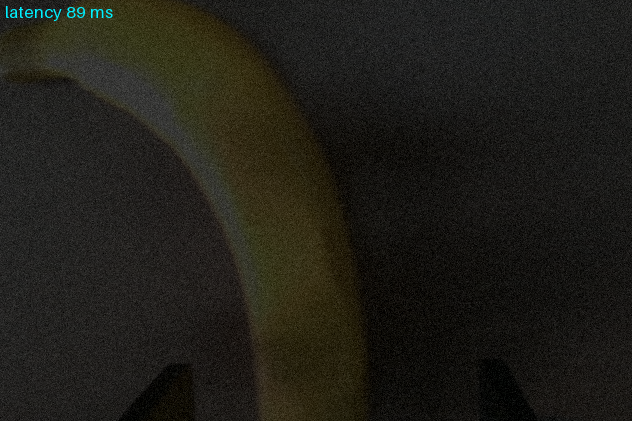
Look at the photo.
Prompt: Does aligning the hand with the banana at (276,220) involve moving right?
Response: no

